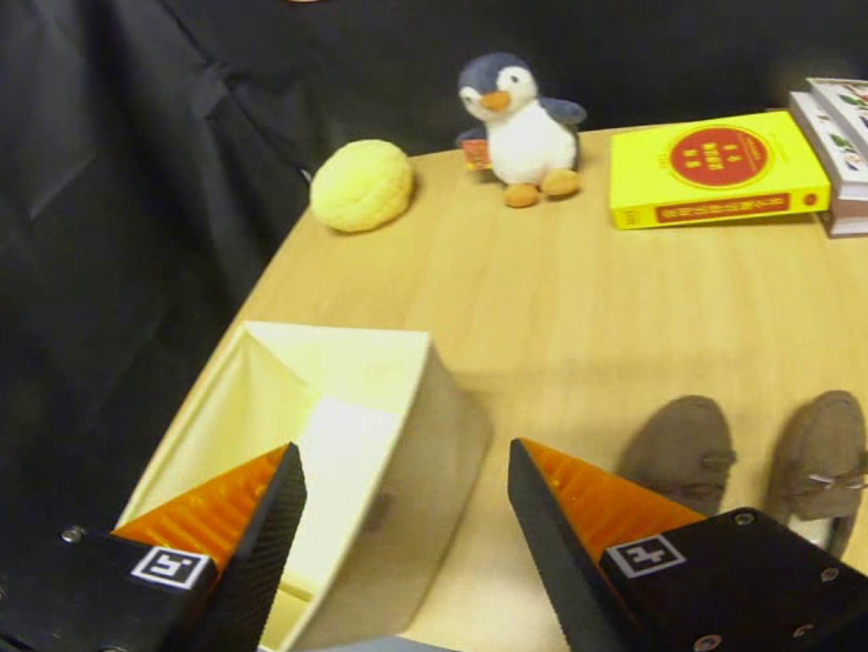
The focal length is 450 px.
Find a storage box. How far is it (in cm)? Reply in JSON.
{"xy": [343, 390], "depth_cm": 42.4}
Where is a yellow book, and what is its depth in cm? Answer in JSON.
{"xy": [729, 167], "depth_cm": 39.8}
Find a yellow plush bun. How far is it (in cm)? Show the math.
Position in the image: (361, 188)
Endpoints: (312, 186), (412, 186)
Span in pixels = 412 - 312 = 100 px
Physical span ≈ 15.3 cm
Distance = focal length · physical span / span in pixels = 450 · 15.3 / 100 = 68.8 cm
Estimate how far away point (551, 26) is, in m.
0.606
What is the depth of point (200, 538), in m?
0.082
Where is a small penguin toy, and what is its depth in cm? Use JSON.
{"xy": [527, 121], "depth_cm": 53.9}
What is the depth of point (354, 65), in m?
0.857
